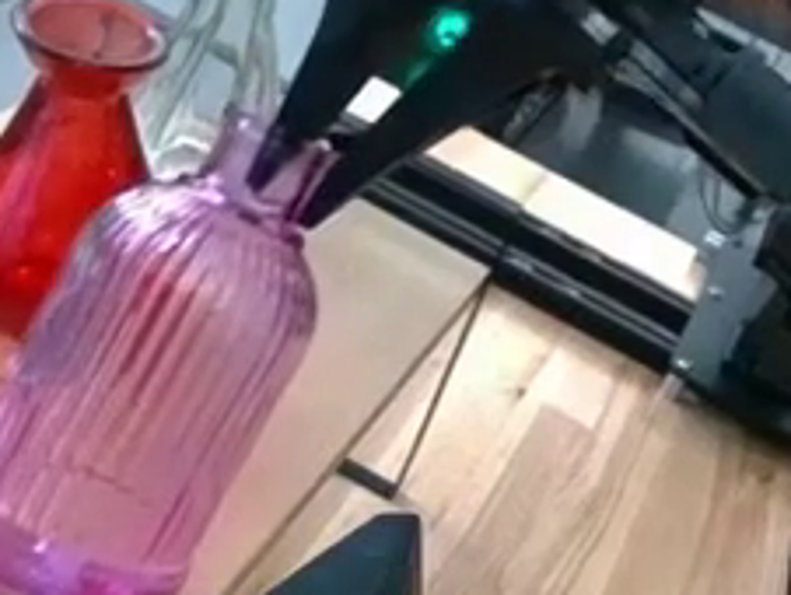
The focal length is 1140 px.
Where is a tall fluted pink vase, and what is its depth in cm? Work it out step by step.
Position in the image: (96, 463)
Opposite edges: (39, 316), (259, 432)
Apparent size = √((259 − 39)² + (432 − 316)²) = 249 px
Real size ≈ 5.9 cm
Depth = focal length × real size ÷ apparent size = 1140 × 5.9 ÷ 249 = 27.0 cm
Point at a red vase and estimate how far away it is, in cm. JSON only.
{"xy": [64, 162], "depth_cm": 33.5}
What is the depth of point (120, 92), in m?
0.330
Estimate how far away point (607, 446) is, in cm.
67.5
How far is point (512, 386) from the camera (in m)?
0.687
